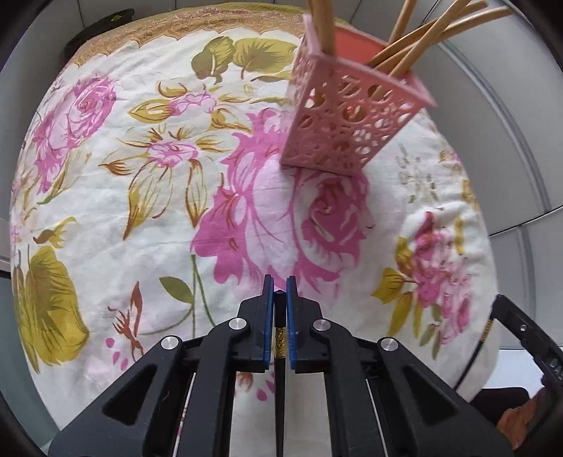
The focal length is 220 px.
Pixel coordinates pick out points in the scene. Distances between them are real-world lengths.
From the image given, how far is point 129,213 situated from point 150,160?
47mm

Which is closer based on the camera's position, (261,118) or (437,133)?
(261,118)

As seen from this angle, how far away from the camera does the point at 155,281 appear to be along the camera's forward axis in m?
0.124

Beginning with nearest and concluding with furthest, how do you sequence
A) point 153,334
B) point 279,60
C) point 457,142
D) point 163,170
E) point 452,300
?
point 153,334
point 163,170
point 452,300
point 279,60
point 457,142

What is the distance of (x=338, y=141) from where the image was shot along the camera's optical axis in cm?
13.6

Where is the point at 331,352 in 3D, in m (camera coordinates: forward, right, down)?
(0.064, 0.017, 0.041)

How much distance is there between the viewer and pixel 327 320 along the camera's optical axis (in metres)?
0.080

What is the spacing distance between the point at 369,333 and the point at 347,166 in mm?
133

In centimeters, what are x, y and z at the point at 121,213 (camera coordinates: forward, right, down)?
(13.0, -11.9, -1.2)

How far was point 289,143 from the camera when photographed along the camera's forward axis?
0.142m

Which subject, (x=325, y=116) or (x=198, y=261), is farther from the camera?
(x=198, y=261)

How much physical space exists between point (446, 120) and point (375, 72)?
0.720 metres

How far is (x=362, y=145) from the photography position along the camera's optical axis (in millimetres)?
138

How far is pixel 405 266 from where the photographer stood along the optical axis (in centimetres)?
16.5

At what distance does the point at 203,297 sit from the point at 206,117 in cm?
14.9

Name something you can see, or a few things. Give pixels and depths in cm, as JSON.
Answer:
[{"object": "floral cloth", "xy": [106, 197], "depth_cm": 12.9}]

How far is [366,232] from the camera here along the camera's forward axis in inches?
6.55

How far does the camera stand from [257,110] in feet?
0.586
